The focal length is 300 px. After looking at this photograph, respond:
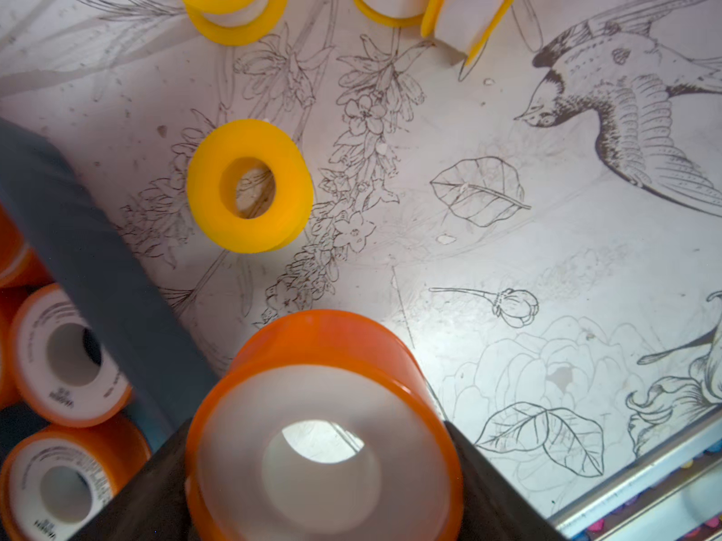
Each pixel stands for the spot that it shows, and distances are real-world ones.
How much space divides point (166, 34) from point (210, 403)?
182 millimetres

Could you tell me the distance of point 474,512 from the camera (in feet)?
0.255

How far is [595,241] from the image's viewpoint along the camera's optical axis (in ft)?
0.558

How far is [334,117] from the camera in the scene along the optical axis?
0.157 meters

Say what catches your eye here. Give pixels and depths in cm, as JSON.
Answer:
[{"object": "box wall", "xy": [78, 243], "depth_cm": 11.3}]

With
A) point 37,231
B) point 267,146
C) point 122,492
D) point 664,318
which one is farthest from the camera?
point 664,318

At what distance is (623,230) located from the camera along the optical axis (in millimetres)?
170

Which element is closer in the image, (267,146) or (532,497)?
(267,146)

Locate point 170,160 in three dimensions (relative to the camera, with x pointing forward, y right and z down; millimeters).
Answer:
(153, -104, -57)

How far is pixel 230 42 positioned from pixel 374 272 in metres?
0.136

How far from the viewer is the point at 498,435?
17.6cm

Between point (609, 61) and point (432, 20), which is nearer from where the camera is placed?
point (432, 20)

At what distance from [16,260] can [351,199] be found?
0.554ft

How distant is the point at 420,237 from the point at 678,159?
12.6 cm

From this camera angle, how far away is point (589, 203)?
168 mm

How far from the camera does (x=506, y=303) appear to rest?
170 mm

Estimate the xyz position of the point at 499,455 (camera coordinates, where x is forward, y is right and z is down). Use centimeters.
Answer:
(17.7, 7.2, 9.3)

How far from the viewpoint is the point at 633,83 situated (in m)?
0.165
